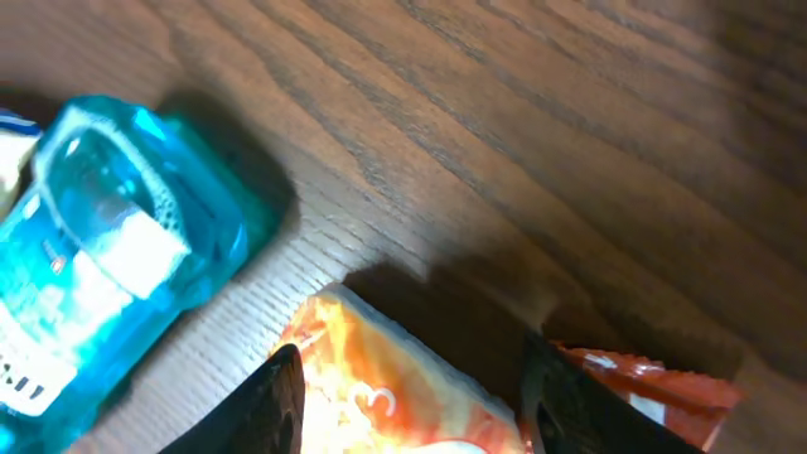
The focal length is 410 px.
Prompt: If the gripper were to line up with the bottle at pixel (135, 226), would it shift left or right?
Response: Looks like left.

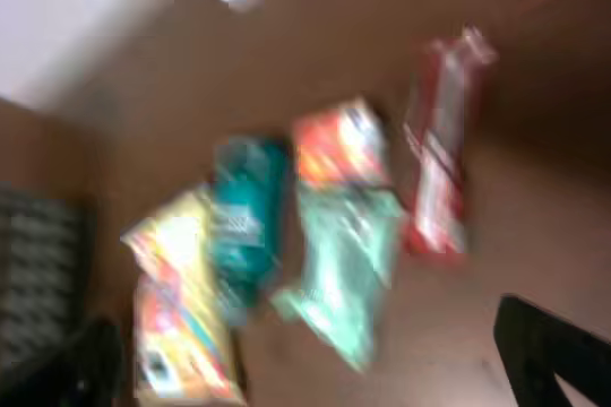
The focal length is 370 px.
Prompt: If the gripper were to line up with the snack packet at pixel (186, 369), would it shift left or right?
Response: Looks like left.

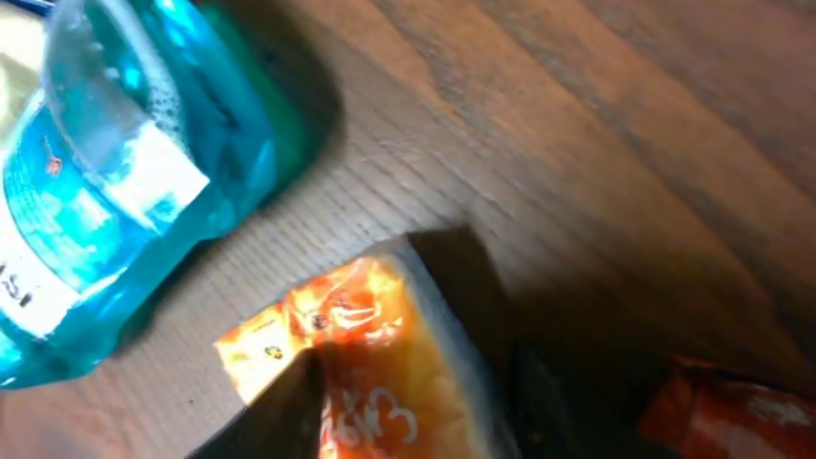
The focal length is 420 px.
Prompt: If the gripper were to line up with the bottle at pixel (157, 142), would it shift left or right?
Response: Looks like left.

